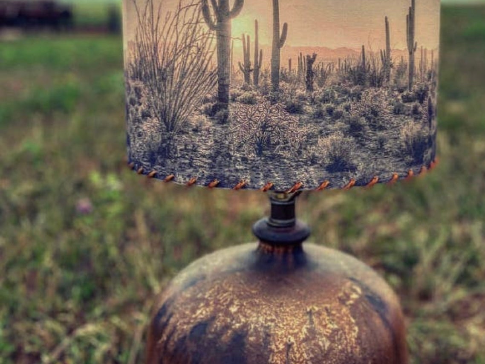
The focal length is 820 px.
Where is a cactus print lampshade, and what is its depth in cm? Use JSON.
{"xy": [281, 31], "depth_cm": 75.2}
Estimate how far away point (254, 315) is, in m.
0.911
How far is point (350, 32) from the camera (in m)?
0.767
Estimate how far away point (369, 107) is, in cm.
78.4
